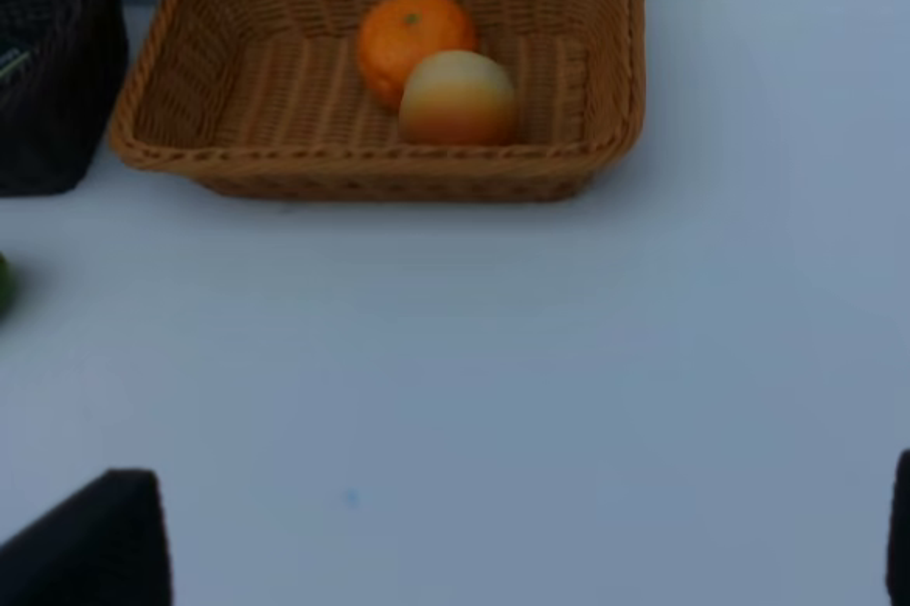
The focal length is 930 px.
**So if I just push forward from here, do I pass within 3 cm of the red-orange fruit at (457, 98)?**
No.

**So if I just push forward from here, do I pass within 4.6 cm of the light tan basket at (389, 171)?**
No.

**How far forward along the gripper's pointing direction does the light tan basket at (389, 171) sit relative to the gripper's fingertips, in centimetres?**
38.1

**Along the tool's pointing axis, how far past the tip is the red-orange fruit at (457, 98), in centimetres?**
40.1

